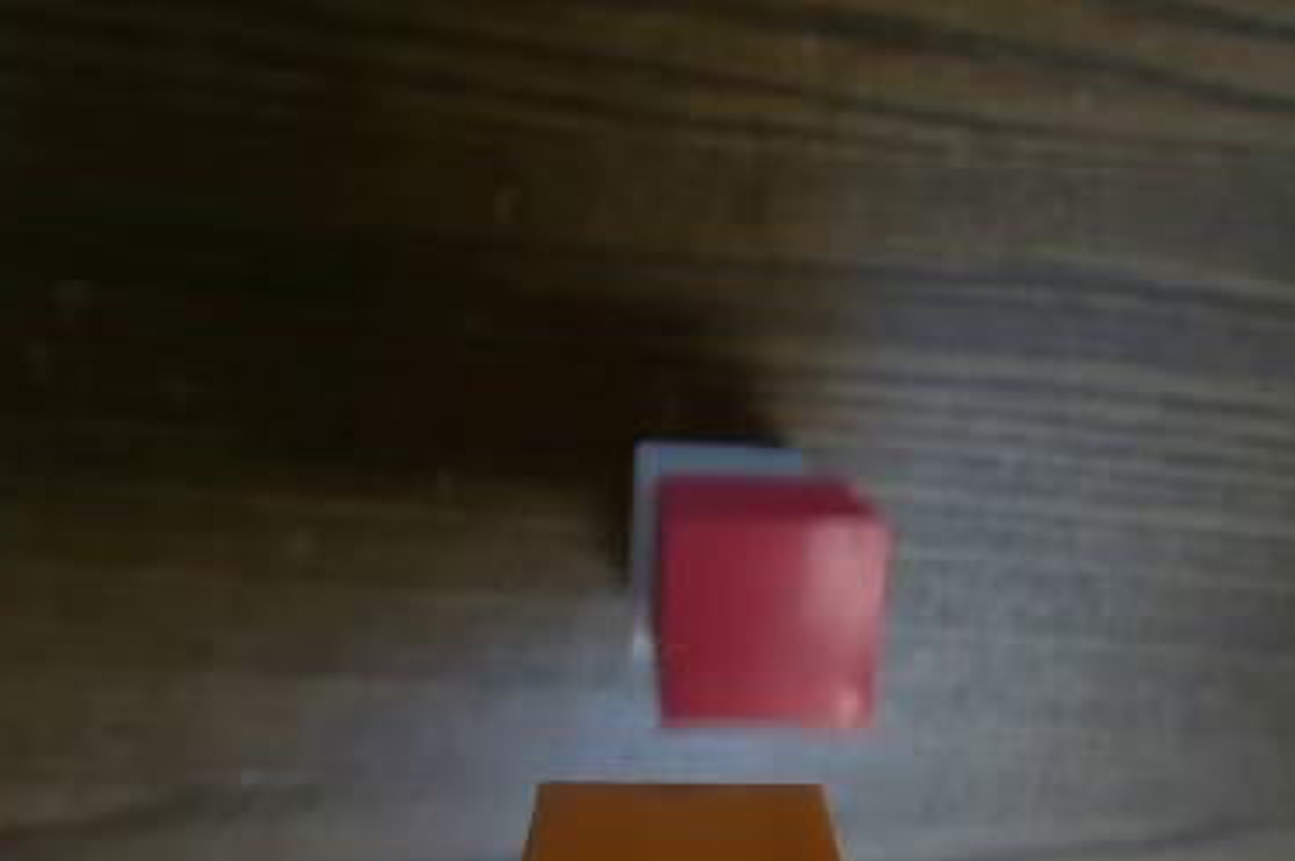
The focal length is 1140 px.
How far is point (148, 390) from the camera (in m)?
0.171
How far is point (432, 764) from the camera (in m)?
0.190
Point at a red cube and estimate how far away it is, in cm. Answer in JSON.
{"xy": [771, 540], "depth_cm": 12.3}
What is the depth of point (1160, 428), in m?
0.181
